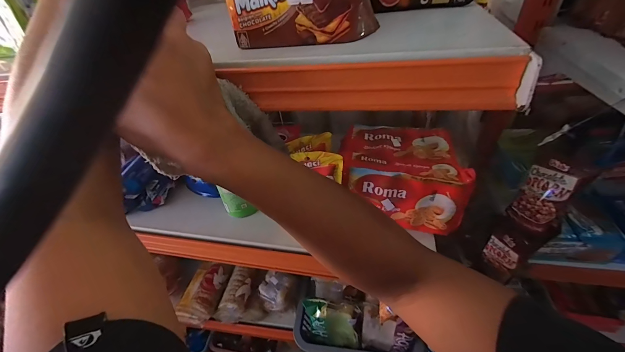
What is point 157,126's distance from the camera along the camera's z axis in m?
0.18

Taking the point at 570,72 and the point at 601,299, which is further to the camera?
the point at 601,299

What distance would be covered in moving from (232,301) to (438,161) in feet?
1.75

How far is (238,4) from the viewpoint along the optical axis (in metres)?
0.23

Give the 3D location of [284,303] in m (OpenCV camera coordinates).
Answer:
(-0.066, 0.301, 0.629)

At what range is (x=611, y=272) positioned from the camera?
577 mm

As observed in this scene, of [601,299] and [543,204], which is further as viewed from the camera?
[601,299]

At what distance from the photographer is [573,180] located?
42.5cm

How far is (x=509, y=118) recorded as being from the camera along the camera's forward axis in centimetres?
71.5

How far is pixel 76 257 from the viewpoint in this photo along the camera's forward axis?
0.464 feet

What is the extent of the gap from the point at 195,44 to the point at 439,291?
26.7cm

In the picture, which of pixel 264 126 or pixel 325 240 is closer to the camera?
pixel 325 240

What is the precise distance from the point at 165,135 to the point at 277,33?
136mm

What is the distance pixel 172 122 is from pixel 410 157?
1.156 feet

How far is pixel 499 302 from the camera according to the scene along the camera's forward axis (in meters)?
0.20

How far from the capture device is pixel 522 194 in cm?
48.2

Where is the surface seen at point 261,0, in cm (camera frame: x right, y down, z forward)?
(-4.4, -14.8, 22.6)

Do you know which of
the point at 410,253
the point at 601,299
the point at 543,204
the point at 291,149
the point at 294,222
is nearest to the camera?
the point at 294,222

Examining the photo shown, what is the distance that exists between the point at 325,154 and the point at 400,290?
0.641 ft

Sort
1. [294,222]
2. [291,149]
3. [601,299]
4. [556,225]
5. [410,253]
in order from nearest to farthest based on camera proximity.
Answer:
[294,222] → [410,253] → [291,149] → [556,225] → [601,299]

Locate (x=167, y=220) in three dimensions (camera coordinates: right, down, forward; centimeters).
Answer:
(-28.3, 8.6, 52.1)

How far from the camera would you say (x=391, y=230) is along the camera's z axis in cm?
23.4

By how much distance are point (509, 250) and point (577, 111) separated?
1.759ft
